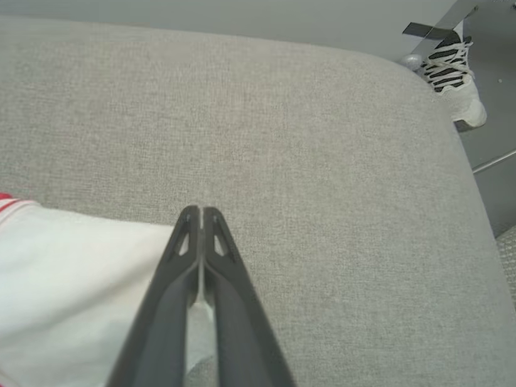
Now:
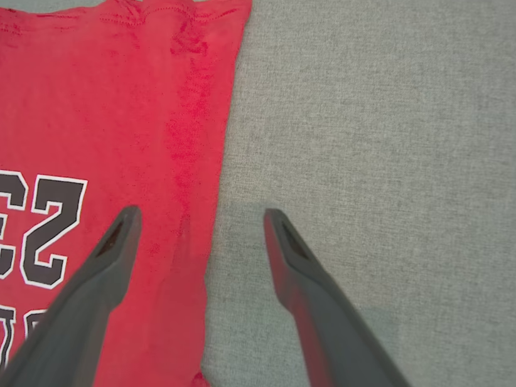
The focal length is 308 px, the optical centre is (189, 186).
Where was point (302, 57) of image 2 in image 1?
[122, 64]
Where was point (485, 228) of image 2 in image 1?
[255, 175]
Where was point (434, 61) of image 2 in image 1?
[215, 71]
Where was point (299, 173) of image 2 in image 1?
[113, 139]
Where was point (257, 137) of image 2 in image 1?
[81, 114]
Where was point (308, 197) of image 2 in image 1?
[120, 157]
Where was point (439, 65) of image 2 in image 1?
[218, 74]
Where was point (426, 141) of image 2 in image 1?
[210, 118]
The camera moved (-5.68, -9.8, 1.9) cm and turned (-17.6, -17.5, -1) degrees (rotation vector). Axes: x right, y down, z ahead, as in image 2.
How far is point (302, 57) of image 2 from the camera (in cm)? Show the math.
Same point in image 1: (122, 64)
Lens distortion: small
With the camera's turn undone = (122, 64) rotated by (17.6, 17.5, 1) degrees = (218, -62)
Disparity in y = -62 - 57 = -119 px
Pixels from centre = -62 - 186 = -248 px
Depth = (focal length · move down - pixels from centre · move ahead) / disparity = (308 · (-9.8) - (-248) · 1.9) / (-119) = (-3018.4 - (-471.2)) / (-119) = -2547.2 / (-119) = 21.4 cm
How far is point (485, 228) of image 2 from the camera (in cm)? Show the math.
Same point in image 1: (255, 175)
Lens distortion: too large to triangulate
Depth by eye ≈ 17.5 cm
